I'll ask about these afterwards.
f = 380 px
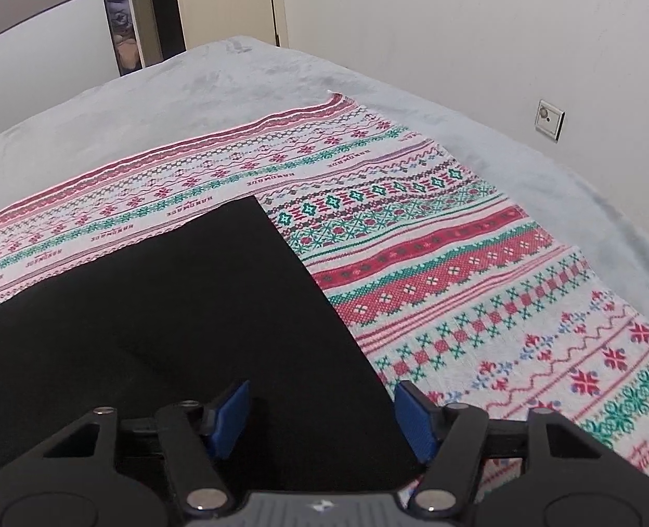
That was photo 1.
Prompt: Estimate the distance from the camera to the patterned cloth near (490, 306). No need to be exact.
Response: approximately 18 cm

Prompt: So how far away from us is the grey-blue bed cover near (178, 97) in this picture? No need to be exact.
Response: approximately 60 cm

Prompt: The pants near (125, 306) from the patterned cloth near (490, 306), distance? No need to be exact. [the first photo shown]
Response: approximately 20 cm

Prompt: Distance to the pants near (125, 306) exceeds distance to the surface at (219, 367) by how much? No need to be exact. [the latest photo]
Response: approximately 3 cm

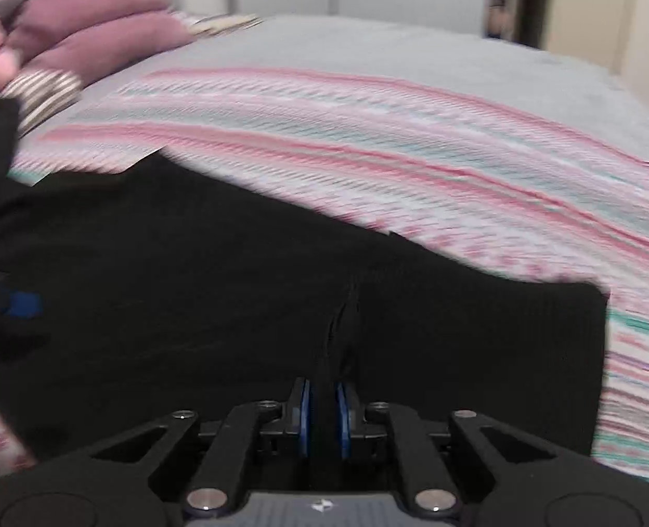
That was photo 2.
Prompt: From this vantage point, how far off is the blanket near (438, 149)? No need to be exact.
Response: approximately 44 cm

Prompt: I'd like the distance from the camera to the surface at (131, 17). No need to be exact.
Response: approximately 88 cm

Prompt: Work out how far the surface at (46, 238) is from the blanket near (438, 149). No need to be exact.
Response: approximately 45 cm

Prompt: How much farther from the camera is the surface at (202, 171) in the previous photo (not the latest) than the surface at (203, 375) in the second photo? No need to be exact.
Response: 15 cm

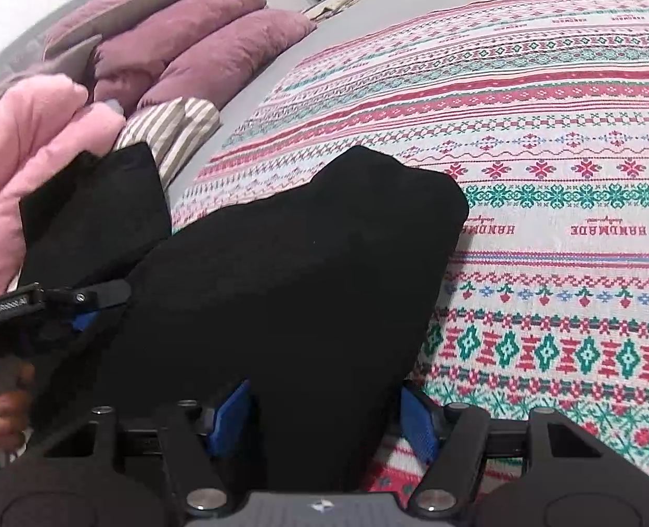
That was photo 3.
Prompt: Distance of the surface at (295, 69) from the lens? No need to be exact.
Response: approximately 69 cm

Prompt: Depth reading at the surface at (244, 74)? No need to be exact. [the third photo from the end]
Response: approximately 65 cm

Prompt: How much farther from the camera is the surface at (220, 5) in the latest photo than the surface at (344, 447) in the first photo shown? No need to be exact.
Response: 66 cm

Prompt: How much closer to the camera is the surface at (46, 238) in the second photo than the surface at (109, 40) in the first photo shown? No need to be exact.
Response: 111 cm

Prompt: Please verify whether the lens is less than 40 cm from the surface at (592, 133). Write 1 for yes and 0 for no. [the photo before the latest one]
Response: 0

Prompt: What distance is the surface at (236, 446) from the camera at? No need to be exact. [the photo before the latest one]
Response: approximately 7 cm

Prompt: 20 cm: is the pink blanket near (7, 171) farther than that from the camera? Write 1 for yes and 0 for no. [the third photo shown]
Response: 1

